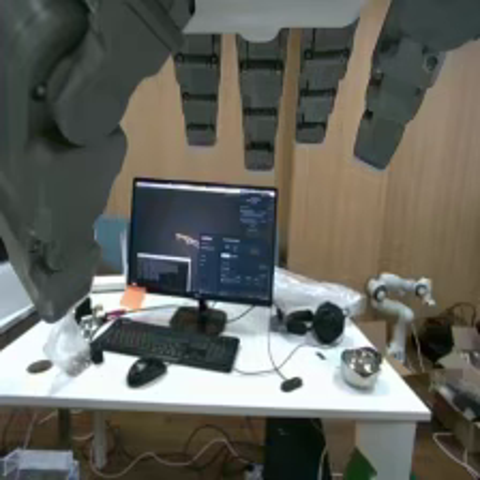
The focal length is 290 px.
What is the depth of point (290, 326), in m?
1.09
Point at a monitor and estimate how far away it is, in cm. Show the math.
Location: (204, 241)
Endpoints: (128, 250), (274, 261)
Size in pixels = √((274 - 128)² + (261 - 250)²) = 146 px
Real size ≈ 54.8 cm
Distance = focal length · real size / size in pixels = 290 · 54.8 / 146 = 108.8 cm
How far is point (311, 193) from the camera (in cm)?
257.4
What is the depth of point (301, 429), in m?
1.10
